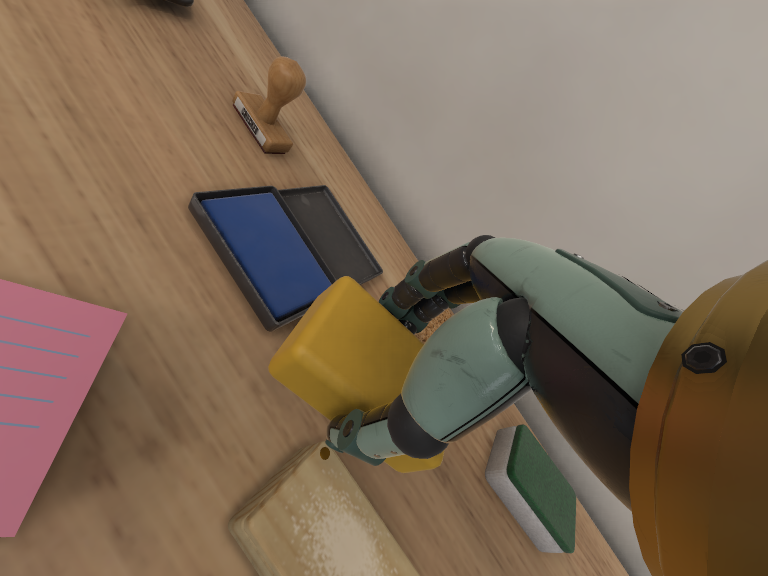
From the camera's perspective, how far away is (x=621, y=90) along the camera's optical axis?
274 mm

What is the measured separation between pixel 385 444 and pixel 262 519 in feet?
0.34

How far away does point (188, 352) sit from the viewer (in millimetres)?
194

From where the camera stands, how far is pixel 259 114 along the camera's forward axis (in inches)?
12.18

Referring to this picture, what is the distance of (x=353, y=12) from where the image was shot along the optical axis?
14.68 inches

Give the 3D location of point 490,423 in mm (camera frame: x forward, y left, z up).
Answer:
(352, -114, -145)

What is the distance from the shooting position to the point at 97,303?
17.7 centimetres

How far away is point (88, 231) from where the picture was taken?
7.47 inches

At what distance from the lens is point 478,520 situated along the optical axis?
27.9 centimetres

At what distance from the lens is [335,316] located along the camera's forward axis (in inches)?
5.19

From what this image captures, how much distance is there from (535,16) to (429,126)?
127 millimetres

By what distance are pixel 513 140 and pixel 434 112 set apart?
0.09m

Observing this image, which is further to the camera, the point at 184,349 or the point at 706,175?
the point at 706,175

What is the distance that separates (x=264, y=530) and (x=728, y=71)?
417 mm

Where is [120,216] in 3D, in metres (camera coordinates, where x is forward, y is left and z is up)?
(0.205, 0.164, 0.044)

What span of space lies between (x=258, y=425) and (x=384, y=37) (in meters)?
0.40

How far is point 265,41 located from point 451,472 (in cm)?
52.9

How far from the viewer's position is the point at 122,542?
0.14 m

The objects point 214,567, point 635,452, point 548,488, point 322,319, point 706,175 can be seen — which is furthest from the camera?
point 548,488

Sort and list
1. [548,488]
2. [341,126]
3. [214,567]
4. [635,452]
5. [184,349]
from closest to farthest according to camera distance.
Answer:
[635,452] < [214,567] < [184,349] < [548,488] < [341,126]

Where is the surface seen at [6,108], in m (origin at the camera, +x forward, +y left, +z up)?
(0.191, 0.219, 0.104)

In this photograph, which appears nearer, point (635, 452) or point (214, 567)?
point (635, 452)
